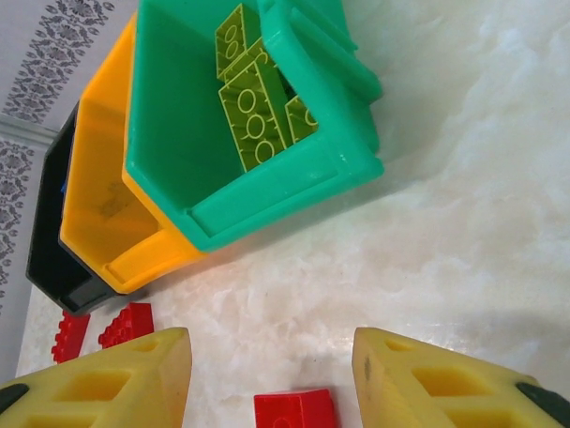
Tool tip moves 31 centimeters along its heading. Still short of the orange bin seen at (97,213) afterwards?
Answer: nope
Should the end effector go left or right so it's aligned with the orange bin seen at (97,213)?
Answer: left
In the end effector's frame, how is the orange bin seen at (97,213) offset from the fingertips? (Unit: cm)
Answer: left by 14.1, then down by 6.3, then forward by 20.0
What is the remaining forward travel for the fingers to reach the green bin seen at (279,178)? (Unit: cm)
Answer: 8.9
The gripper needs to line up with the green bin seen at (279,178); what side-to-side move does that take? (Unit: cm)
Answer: right by 0.4
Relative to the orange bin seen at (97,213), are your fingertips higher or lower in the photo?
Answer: lower
